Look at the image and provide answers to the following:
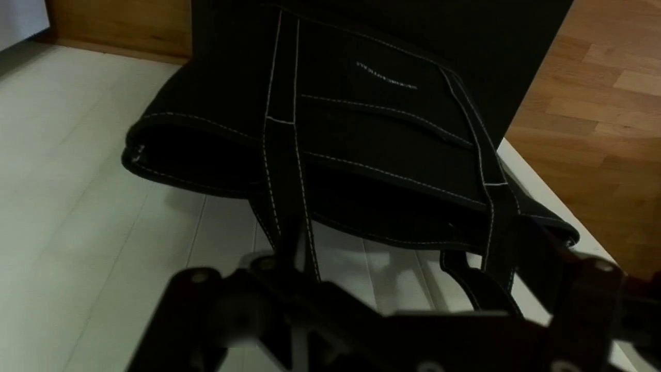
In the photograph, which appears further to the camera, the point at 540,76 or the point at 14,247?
the point at 540,76

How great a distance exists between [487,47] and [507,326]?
0.589m

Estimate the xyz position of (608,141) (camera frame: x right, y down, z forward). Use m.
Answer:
(0.944, -0.159, 1.301)

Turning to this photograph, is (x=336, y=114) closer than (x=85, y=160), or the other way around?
(x=336, y=114)

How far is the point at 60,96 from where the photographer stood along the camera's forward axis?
73.2 centimetres

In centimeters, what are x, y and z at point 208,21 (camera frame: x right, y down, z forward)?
(-17.2, -23.0, 52.4)

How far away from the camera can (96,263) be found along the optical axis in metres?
0.459

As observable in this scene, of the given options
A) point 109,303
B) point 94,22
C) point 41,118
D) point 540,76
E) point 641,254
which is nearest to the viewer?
point 109,303

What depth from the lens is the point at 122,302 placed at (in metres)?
0.427

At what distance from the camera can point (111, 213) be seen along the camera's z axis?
0.524 m

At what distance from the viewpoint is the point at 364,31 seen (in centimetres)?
52.4

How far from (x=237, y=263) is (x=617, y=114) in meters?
1.325

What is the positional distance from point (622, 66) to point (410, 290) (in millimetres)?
1084

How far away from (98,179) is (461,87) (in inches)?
21.68

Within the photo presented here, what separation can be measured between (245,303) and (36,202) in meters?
0.550

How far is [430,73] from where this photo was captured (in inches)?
20.44

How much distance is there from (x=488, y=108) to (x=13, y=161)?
75.6 cm

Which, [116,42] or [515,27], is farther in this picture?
[116,42]

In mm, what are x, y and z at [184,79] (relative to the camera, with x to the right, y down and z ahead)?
(-130, -95, 333)

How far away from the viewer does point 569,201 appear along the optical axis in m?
1.459

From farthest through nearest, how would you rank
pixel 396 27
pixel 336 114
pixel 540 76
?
pixel 540 76 → pixel 396 27 → pixel 336 114

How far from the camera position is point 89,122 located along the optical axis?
686mm

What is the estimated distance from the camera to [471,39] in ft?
1.895
